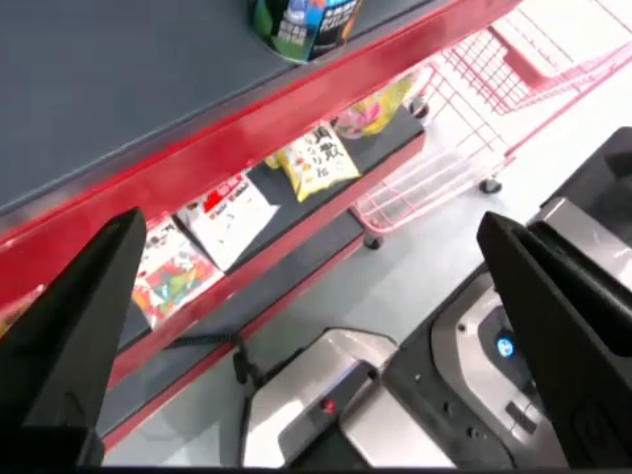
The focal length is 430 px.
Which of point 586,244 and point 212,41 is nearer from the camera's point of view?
point 212,41

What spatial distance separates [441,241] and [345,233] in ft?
1.48

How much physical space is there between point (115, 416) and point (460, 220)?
4.018 feet

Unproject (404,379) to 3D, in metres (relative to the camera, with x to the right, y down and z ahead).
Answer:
(0.074, 0.120, 0.367)

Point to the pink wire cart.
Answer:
[507, 107]

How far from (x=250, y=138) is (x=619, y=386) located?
0.730 feet

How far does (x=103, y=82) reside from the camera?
22.8cm

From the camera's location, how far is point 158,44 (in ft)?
0.82

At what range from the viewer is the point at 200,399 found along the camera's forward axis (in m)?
0.99

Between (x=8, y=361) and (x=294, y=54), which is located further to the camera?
(x=294, y=54)

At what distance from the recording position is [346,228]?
3.900 feet

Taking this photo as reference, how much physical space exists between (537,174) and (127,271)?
1940 millimetres

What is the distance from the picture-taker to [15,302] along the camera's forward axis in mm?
200

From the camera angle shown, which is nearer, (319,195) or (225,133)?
(225,133)

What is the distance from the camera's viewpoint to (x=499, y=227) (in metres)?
0.12

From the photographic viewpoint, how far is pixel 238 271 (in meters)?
0.64

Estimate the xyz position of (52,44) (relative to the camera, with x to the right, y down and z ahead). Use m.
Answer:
(-0.146, -0.107, 0.229)

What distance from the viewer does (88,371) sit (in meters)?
0.09
